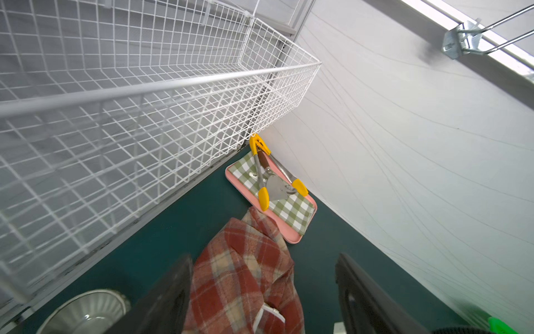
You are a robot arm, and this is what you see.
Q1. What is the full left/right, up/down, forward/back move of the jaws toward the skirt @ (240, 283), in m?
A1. Left 0.049 m, down 0.279 m and forward 0.167 m

